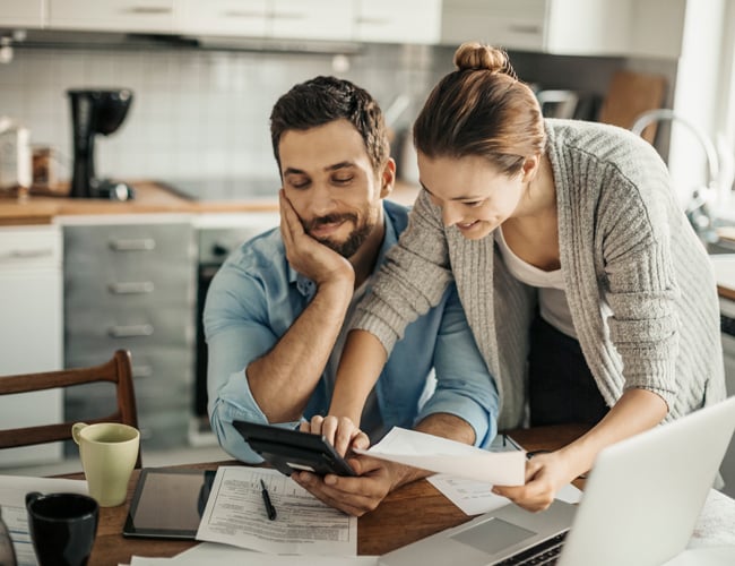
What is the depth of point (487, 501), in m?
1.521
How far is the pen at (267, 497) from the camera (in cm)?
142.5
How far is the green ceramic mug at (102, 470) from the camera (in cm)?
140.6
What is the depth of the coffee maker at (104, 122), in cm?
339.1
